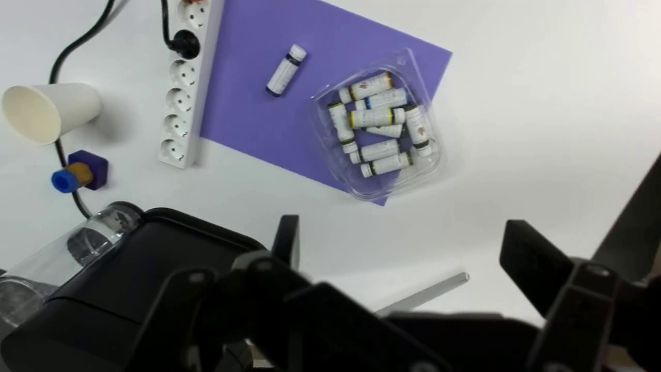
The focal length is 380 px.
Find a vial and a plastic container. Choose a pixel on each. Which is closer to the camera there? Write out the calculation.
Vial: pixel (290, 63), depth ≈ 53.5 cm
Plastic container: pixel (370, 189), depth ≈ 62.2 cm
Depths: 53.5 < 62.2
Answer: vial
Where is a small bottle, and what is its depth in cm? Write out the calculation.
Location: (393, 163)
Edge pixels: (361, 172), (411, 157)
Span in pixels = √((411 − 361)² + (172 − 157)²) = 52 px
Physical span ≈ 7.9 cm
Distance from the camera = focal length × physical span ÷ span in pixels = 380 × 7.9 ÷ 52 = 57.7 cm
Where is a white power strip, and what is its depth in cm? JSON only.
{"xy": [196, 17], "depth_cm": 51.7}
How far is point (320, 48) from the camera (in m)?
0.545
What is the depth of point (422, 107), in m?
0.533
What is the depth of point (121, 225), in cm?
66.9
